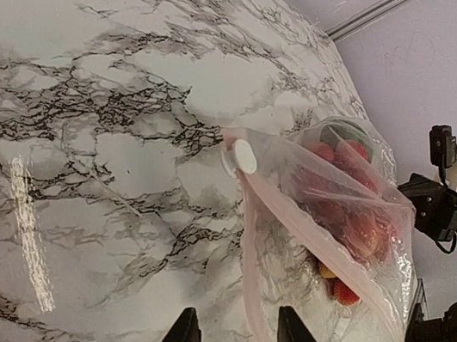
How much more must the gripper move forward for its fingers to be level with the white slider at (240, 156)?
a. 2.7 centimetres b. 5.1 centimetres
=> b
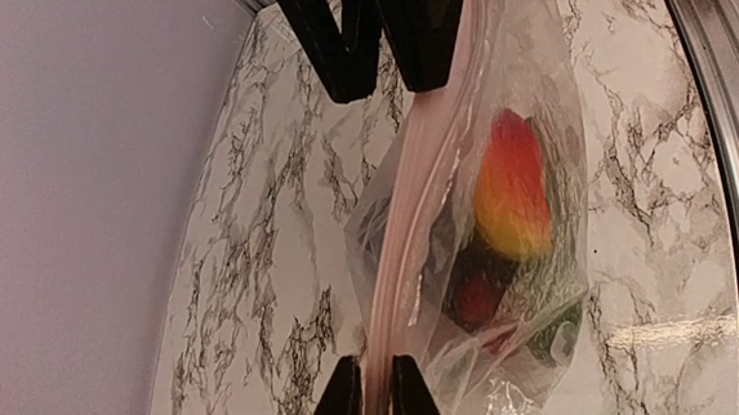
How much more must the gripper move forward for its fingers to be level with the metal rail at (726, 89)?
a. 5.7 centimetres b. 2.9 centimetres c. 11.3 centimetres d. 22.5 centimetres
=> d
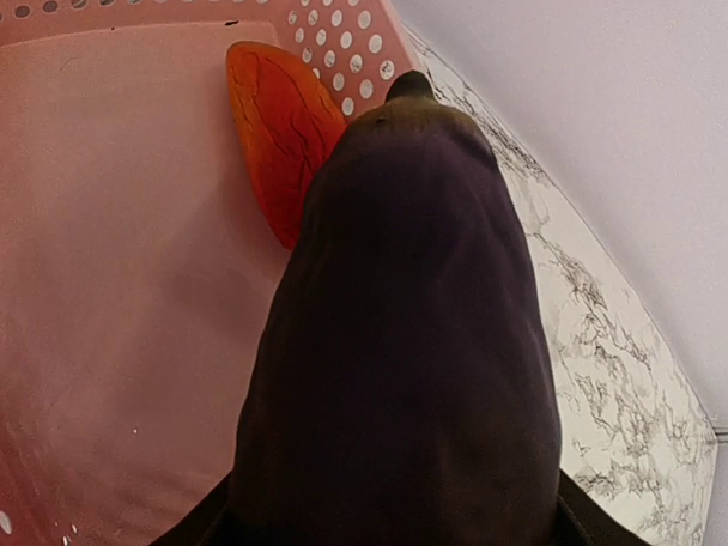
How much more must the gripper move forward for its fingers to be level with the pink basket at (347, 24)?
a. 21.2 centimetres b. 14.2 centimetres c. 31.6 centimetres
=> b
